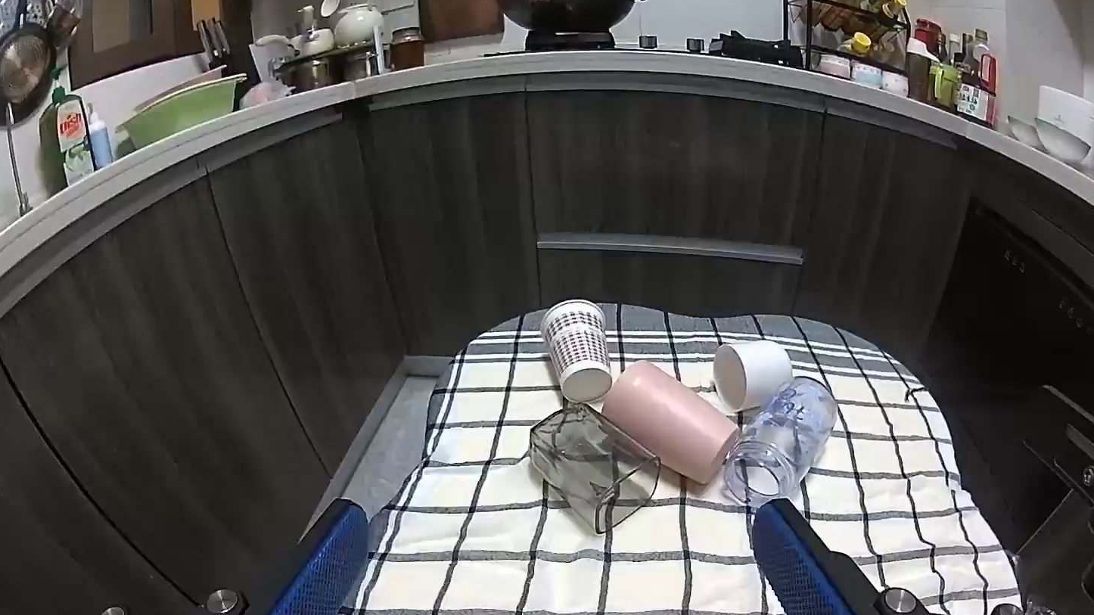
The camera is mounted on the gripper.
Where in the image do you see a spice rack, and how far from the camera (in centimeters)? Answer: (846, 20), 85.1 cm
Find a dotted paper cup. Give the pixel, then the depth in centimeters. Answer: (576, 346), 46.9 cm
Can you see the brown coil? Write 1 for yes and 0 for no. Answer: 0
